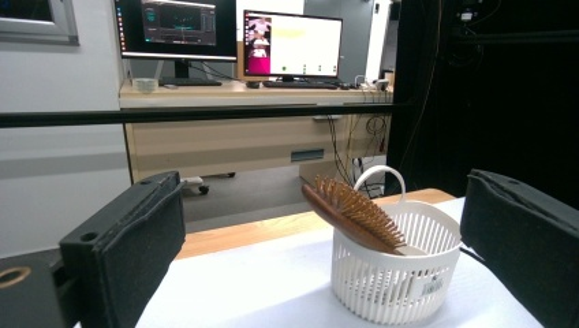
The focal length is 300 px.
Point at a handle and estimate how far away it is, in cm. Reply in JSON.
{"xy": [377, 168], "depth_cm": 38.2}
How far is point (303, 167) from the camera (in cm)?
228.5
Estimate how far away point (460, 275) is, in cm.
42.9
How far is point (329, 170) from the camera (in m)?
1.921
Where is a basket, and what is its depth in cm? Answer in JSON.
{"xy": [391, 287], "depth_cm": 31.8}
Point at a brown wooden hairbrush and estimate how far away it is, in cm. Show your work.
Pixel: (350, 212)
Edges: (344, 232), (369, 200)
Size in pixels = √((369 − 344)² + (232 − 200)²) = 41 px
Actual size ≈ 4.2 cm
Depth = focal length × actual size / size in pixels = 300 × 4.2 / 41 = 30.7 cm
